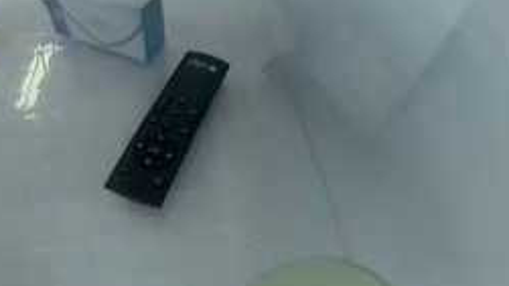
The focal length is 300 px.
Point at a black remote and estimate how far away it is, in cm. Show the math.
Pixel: (167, 126)
Edge pixels: (146, 115), (193, 138)
Size in the image = √((193 - 146)² + (138 - 115)²) = 52 px
Real size ≈ 4.2 cm
Distance = focal length × real size / size in the image = 300 × 4.2 / 52 = 24.2 cm
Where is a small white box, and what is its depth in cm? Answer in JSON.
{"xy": [108, 17], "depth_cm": 24.5}
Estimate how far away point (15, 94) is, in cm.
24.8
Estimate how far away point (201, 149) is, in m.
0.240
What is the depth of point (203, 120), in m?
0.253
